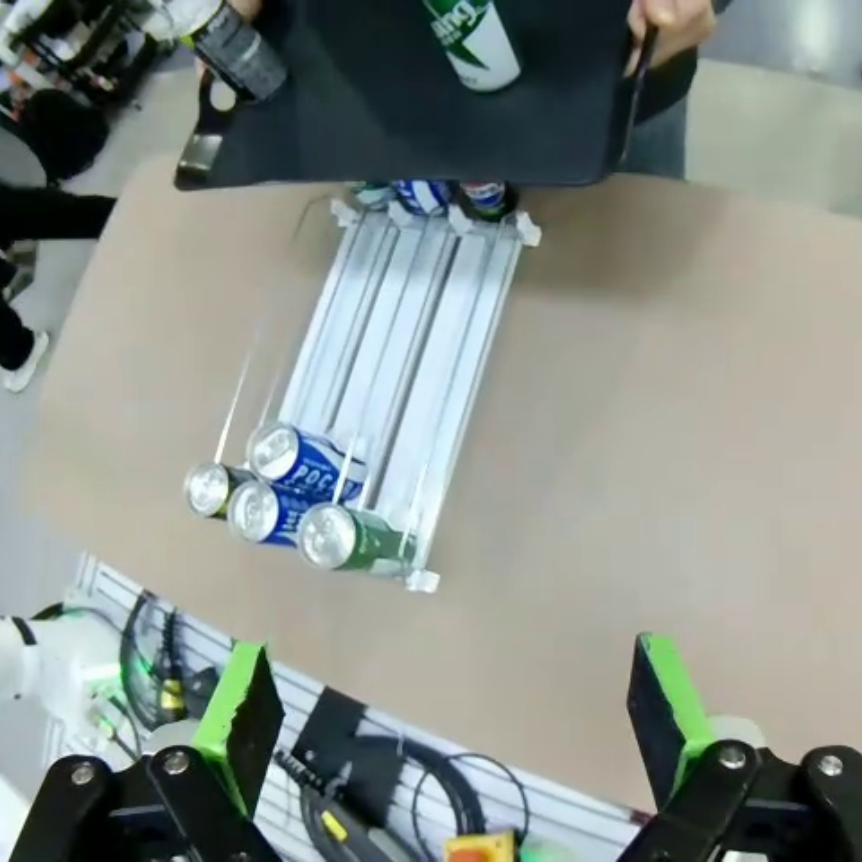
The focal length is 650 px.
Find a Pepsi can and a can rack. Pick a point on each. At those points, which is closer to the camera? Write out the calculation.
Pepsi can: pixel (300, 462), depth ≈ 52.8 cm
Can rack: pixel (385, 378), depth ≈ 66.4 cm
Depths: 52.8 < 66.4
Answer: Pepsi can
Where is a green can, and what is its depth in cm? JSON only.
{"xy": [342, 539], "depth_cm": 49.4}
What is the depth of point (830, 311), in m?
0.541
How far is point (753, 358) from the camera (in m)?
0.557
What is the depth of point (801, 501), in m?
0.520
